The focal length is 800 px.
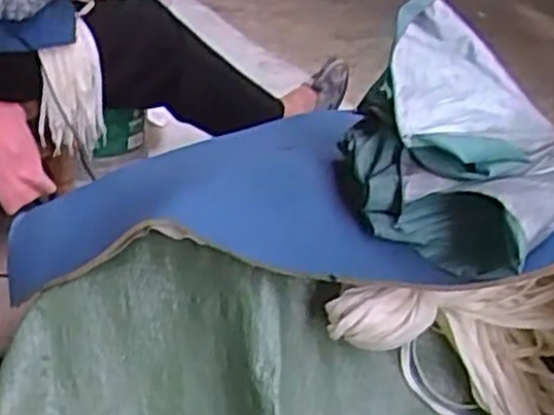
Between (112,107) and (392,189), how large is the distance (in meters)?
0.724

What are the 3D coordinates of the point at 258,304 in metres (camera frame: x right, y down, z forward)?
(-0.018, 0.096, 0.800)

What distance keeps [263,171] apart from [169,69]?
0.514 m

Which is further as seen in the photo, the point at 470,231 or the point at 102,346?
the point at 102,346

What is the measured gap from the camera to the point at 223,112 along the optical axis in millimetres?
1487

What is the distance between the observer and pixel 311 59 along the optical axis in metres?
2.477

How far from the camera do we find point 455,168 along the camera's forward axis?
769 millimetres

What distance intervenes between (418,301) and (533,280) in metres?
0.127

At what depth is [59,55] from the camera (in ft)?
3.780

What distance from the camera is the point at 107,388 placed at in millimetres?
838

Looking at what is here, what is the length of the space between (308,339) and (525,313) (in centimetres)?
21.4

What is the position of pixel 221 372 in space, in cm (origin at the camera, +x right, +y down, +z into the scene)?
(-5.6, 16.7, 81.4)

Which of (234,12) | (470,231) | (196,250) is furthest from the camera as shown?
(234,12)

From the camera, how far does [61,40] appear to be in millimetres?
1151

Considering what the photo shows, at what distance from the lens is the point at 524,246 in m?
0.679

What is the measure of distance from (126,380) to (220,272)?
0.152 meters

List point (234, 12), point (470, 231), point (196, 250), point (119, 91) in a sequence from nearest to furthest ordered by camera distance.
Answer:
point (470, 231) < point (196, 250) < point (119, 91) < point (234, 12)

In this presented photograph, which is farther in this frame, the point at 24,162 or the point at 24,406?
the point at 24,162

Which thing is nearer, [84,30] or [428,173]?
[428,173]

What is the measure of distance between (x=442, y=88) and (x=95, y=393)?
472 mm

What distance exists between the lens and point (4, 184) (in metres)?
1.175

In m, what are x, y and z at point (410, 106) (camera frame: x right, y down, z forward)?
(0.128, -0.097, 0.782)

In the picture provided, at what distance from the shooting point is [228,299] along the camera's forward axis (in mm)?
806
